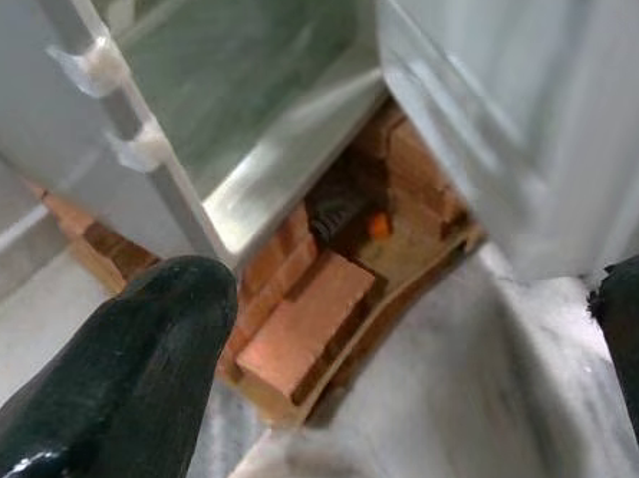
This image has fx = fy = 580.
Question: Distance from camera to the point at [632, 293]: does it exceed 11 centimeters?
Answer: nope

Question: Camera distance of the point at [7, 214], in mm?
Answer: 925 millimeters

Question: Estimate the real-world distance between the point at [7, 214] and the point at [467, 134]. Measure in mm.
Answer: 724 millimeters

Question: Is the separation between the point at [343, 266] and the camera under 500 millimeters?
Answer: nope

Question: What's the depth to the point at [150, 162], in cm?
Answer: 44.3 centimeters

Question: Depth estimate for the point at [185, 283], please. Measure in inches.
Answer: 3.6 inches

